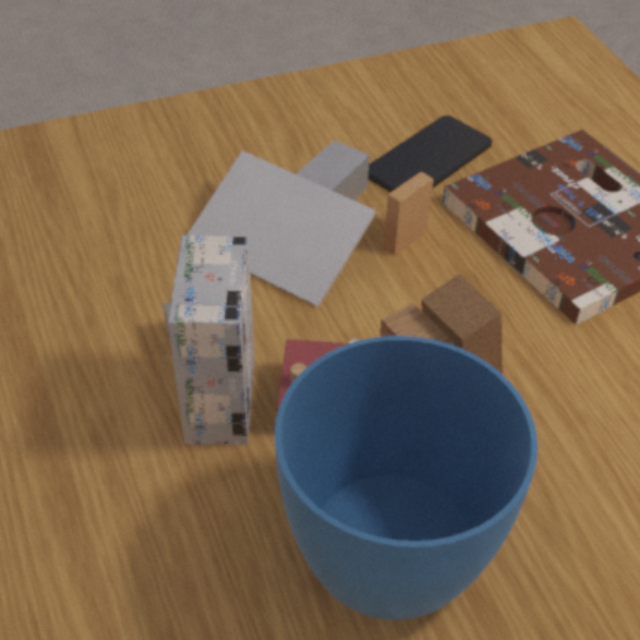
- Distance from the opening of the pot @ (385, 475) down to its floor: 14.0 centimetres
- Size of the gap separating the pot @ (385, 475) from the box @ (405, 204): 24.3 centimetres
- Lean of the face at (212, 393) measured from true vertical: 0°
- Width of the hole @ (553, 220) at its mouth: 4.5 centimetres
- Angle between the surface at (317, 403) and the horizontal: 85°
